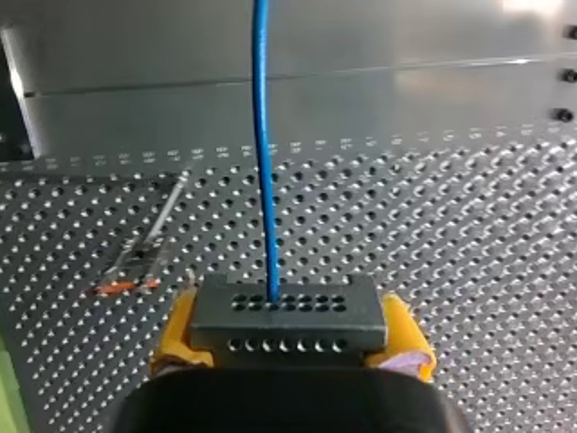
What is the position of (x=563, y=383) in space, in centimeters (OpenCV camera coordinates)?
(27.0, 16.4, 53.5)

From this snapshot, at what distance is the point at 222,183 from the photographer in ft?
1.486

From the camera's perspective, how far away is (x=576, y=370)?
0.529 meters

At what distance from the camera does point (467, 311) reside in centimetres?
50.0

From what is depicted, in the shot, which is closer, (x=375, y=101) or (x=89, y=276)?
(x=375, y=101)

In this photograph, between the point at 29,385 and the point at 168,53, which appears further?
the point at 29,385

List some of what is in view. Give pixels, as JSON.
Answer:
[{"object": "dark connector", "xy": [285, 307]}]

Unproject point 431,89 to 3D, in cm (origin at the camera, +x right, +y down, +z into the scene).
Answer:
(10.9, -9.6, 41.7)

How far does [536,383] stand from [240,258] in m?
0.318

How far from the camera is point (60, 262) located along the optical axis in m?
0.482

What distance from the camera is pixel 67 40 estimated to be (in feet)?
1.326

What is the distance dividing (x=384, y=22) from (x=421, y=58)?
38mm

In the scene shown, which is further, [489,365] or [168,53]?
[489,365]

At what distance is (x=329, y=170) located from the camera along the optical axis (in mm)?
445

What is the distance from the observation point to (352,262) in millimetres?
480

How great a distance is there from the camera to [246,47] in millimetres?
405

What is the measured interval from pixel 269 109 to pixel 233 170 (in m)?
0.060

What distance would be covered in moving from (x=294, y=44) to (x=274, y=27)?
1.8 cm
